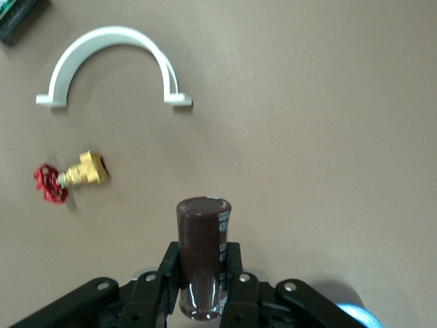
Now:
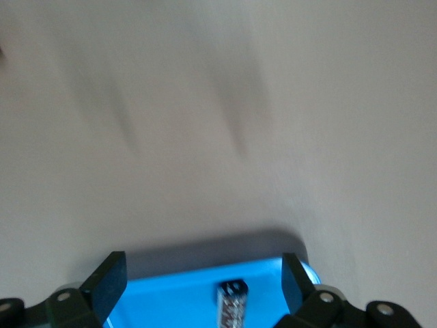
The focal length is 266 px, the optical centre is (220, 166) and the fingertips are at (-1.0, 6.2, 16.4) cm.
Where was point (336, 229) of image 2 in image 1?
[381, 274]
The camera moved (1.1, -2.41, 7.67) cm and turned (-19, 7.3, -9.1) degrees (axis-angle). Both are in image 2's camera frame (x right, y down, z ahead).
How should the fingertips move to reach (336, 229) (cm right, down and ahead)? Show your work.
Match in image 1: (381, 274)
Lens distortion: small
Corrected for the turn = (381, 274) rotated by (19, -7.3, 9.1) degrees = (317, 195)
Shift in y = 195 - 229 = -34 px
Pixels from centre = 195 - 166 = 29 px
Depth = (focal length × move down - pixels from centre × move ahead) / shift = (266 × (-2.41) - 29 × 7.67) / (-34) = (-641.06 - 222.43) / (-34) = -863.49 / (-34) = 25.4 cm
Right of the camera = (x - centre x) × depth / focal length = (336 - 220) × 25.4 / 266 = 11.1 cm
Down from the camera = (y - centre y) × depth / focal length = (229 - 166) × 25.4 / 266 = 6.0 cm
From the fingertips = (right, down, depth) - fingertips = (11.1, 6.0, 25.4) - (-1.0, 6.2, 16.4) = (12.1, -0.2, 9.0) cm
Would the fingertips close on that exact spot? no
